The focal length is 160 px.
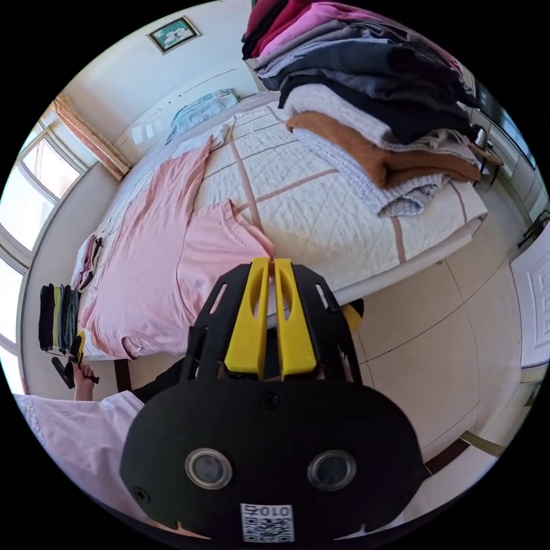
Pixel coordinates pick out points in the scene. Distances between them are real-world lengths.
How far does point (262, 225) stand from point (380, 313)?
31.17 inches

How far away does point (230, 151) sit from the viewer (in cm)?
41.9

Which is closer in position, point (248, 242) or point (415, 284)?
point (248, 242)

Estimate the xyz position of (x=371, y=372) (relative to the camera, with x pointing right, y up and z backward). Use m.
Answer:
(0.489, -0.465, -0.651)

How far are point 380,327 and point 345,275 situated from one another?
691mm

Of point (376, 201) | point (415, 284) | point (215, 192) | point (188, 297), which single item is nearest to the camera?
point (376, 201)

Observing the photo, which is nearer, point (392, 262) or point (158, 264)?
point (392, 262)

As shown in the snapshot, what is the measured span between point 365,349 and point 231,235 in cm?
81.0

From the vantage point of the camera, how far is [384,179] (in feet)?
0.51

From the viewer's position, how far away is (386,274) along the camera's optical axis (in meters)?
0.26

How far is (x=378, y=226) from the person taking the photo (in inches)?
8.15

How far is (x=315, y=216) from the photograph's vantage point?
9.14 inches

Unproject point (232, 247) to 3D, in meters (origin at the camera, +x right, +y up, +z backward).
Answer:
(-0.073, 0.056, -0.264)

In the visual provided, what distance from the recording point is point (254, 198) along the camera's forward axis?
0.925 ft

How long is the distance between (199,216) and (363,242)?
0.33 m

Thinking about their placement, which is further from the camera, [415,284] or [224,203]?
[415,284]

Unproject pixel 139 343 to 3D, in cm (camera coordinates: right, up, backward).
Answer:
(-38.5, -17.7, -33.7)

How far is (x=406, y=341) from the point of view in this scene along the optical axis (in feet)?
2.10

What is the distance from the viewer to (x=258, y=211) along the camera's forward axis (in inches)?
10.55

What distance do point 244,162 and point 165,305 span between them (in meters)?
0.40

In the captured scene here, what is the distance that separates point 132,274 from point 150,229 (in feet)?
0.47

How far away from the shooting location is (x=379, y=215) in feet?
0.66

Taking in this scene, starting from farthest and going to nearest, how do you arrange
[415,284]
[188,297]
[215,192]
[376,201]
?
[415,284] → [215,192] → [188,297] → [376,201]
